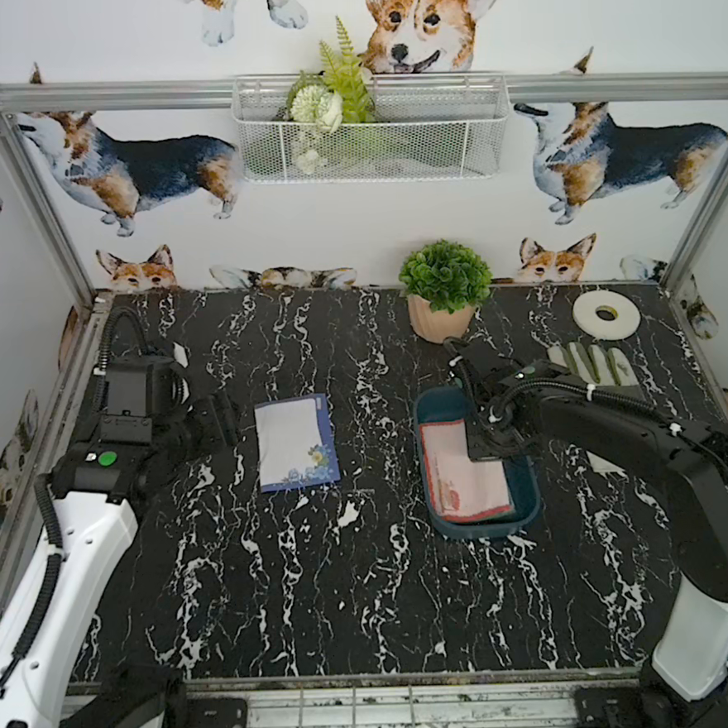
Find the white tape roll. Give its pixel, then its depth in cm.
(600, 315), 118.9 cm
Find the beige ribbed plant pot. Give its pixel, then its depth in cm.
(442, 327), 110.7 cm
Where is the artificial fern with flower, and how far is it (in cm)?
(320, 102), 83.2 cm
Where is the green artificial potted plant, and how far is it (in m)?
(443, 283), 1.013 m
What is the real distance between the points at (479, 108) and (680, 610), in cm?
73.0
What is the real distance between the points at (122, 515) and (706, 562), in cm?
47.8
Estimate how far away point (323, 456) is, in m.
0.996
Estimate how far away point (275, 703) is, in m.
0.785
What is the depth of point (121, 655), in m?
0.817
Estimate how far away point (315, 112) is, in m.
0.846
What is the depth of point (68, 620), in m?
0.452
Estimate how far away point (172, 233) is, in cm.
116.7
